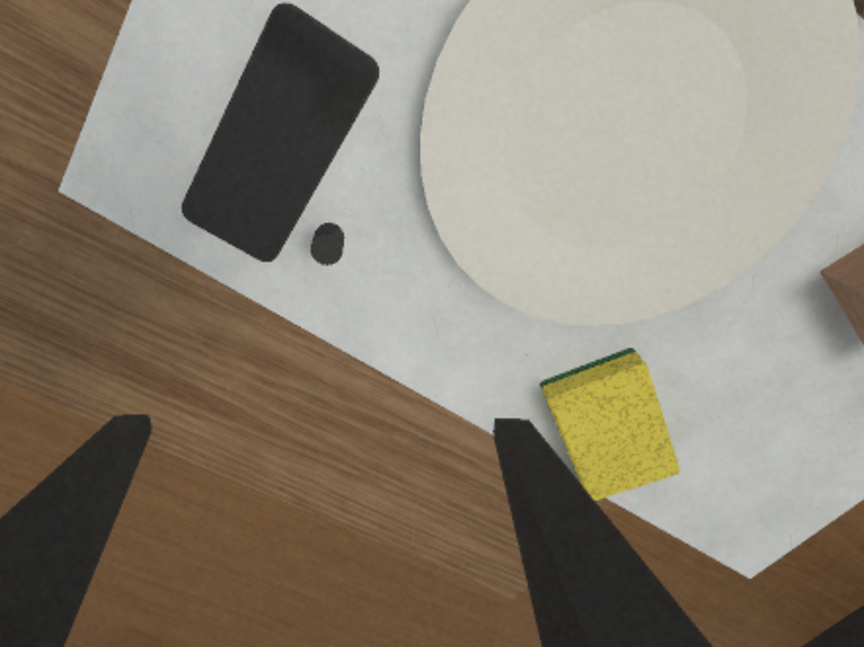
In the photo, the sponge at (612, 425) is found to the right of the gripper.
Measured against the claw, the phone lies left.
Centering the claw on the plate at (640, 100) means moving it 176 mm to the right and 31 mm up.
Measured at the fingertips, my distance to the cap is 262 mm.
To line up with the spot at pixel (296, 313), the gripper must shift left.
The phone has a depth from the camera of 364 mm.
